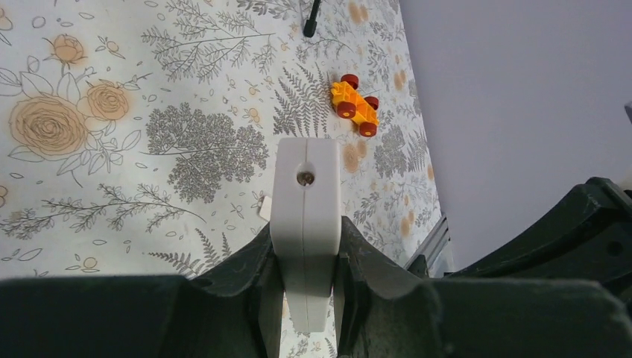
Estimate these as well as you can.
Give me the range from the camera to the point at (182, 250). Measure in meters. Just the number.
0.267
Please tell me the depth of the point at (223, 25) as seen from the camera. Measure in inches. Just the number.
12.8
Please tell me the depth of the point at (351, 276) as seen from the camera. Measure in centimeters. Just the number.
8.6
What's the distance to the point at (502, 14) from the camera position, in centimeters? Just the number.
65.5
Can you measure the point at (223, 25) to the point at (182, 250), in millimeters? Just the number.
225
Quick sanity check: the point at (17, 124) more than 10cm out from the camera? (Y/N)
Y
